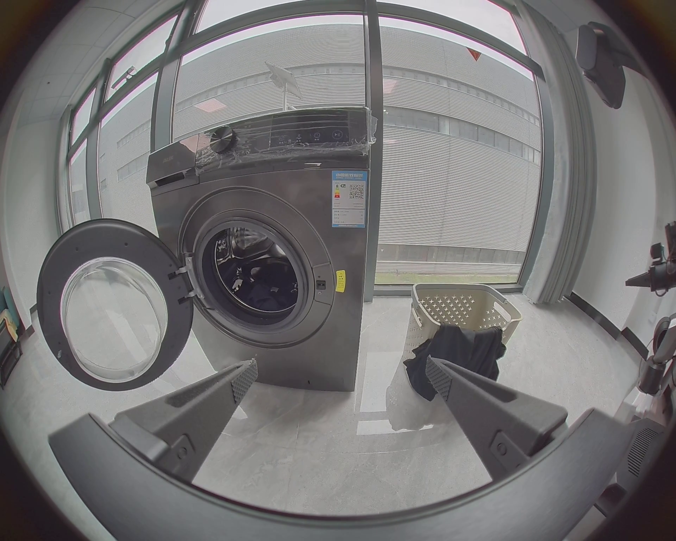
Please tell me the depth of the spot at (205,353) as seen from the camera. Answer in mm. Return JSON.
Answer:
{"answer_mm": 579}
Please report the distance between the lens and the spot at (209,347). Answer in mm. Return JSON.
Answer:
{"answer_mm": 556}
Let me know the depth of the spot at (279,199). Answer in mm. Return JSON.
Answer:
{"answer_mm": 347}
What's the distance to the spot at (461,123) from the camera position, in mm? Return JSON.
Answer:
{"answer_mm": 804}
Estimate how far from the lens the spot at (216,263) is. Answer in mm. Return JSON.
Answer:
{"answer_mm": 503}
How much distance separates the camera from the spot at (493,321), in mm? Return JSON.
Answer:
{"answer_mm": 584}
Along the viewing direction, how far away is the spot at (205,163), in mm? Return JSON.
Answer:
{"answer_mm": 303}
